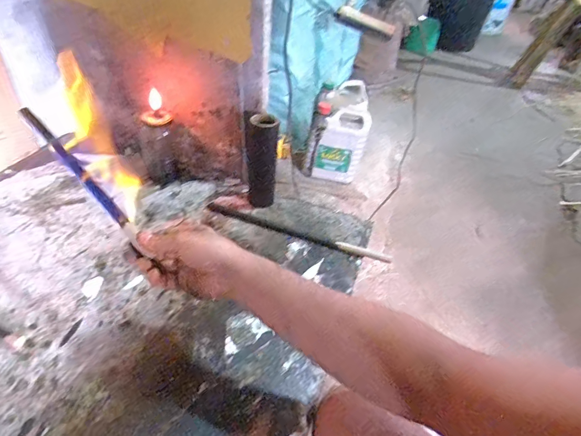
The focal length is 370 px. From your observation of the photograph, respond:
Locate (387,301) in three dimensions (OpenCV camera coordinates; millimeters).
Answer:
(293, 252, 1113)

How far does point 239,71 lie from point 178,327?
435 mm

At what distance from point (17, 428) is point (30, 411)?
20 mm

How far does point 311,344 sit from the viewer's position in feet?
1.257

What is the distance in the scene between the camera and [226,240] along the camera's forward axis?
1.343 feet

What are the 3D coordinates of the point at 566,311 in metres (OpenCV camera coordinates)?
(0.849, 0.288, 1.139)

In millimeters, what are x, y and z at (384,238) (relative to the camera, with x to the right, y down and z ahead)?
(301, 65, 1190)

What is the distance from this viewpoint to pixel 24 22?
0.719 m

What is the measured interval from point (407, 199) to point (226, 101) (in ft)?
3.001

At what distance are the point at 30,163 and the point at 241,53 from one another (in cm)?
52.0

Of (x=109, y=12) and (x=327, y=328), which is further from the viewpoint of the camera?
(x=109, y=12)

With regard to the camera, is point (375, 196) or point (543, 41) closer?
point (375, 196)

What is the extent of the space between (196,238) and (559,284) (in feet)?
3.922

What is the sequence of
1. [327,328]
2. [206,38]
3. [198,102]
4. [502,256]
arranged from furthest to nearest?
1. [502,256]
2. [198,102]
3. [206,38]
4. [327,328]

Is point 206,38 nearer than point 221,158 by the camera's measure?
Yes

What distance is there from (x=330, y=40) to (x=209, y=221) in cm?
97.0

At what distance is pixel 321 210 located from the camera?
749mm

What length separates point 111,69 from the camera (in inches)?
29.02

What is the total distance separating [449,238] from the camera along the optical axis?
1335mm

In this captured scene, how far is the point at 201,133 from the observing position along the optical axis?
75.8 centimetres

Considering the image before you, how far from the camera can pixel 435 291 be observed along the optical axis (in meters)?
1.143

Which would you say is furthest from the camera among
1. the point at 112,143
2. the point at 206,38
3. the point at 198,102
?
the point at 112,143

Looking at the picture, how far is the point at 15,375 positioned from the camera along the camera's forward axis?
460mm
